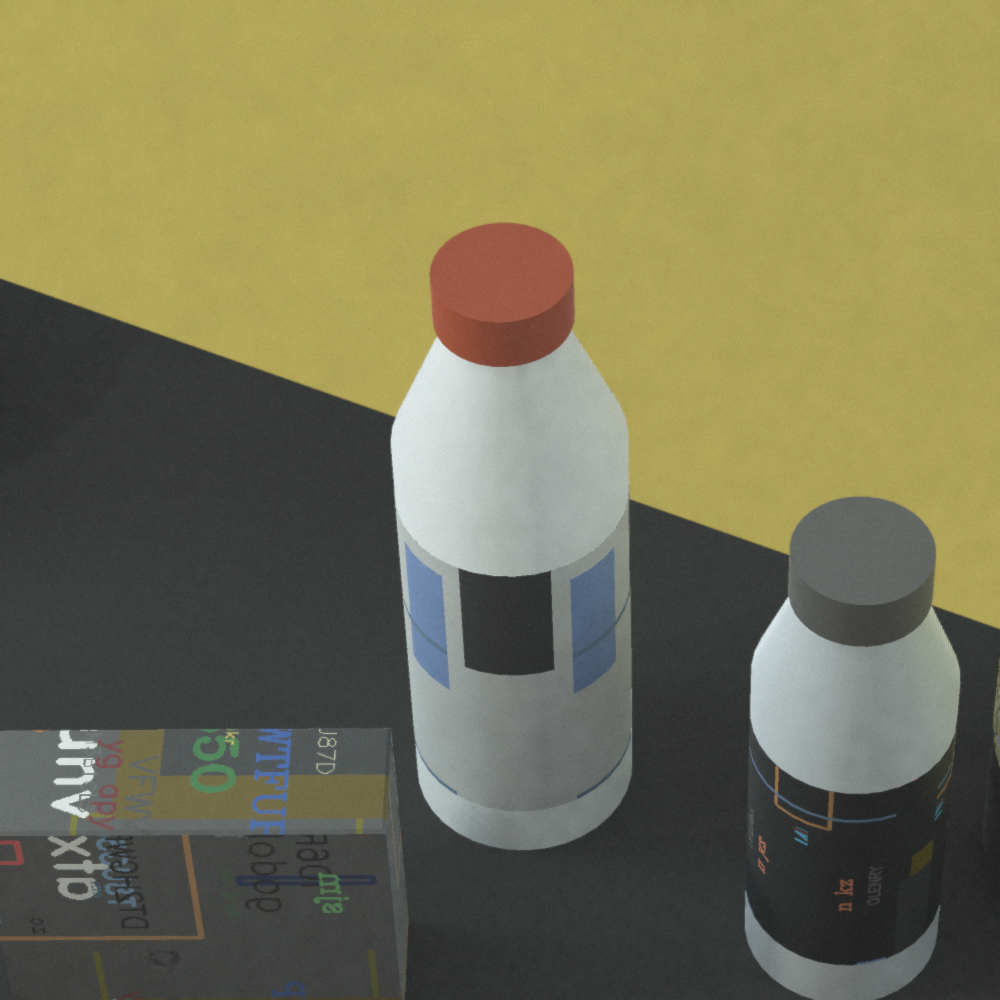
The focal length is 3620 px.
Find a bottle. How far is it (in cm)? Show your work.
Position in the image: (514, 551)
Edges: (398, 539), (629, 532)
Size in pixels = √((629 − 398)² + (539 − 532)²) = 231 px
Physical size ≈ 5.1 cm
Depth = focal length × physical size ÷ size in pixels = 3620 × 5.1 ÷ 231 = 79.9 cm
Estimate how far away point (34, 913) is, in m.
0.794
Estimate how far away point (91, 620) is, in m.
0.908
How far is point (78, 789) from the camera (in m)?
0.780
